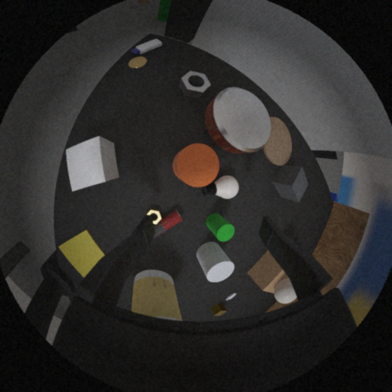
> Find the distance between the block at (91, 163) and the camera. I need it in mm. No need to be exact.
85 mm
> How far from the spot at (194, 126) is the spot at (225, 206)? I need it in mm. No need to be exact.
114 mm
> Please tell me whether the can at (238, 121) or the nut at (157, 211) is farther from the camera.
The nut
> What's the z-distance of the bulb at (222, 187) from the camera? I need it in mm. No need to be exact.
143 mm
